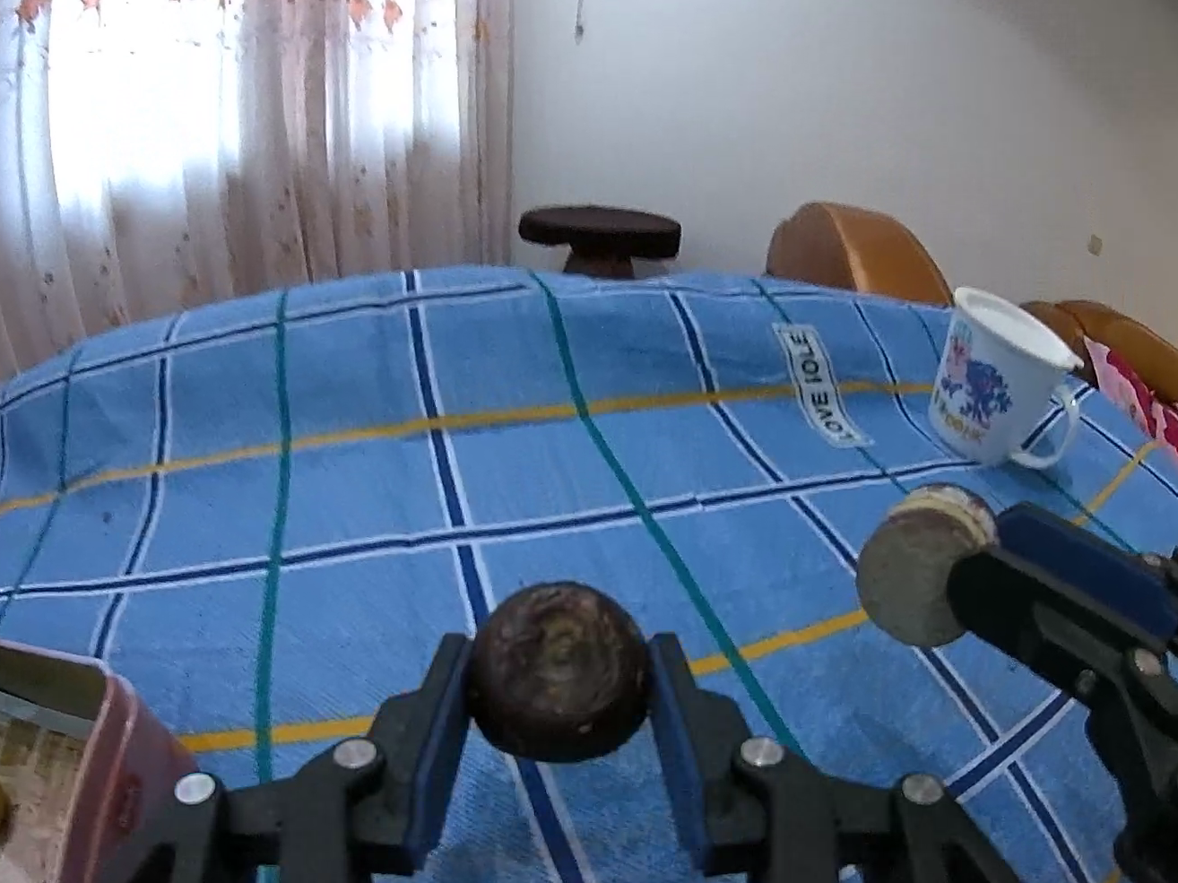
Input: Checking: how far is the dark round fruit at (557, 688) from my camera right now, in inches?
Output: 4.0 inches.
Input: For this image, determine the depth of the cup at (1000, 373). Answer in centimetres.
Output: 24.7 centimetres.
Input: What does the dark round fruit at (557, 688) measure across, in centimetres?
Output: 3.6 centimetres.
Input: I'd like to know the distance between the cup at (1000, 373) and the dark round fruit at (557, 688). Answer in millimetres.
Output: 330 millimetres.
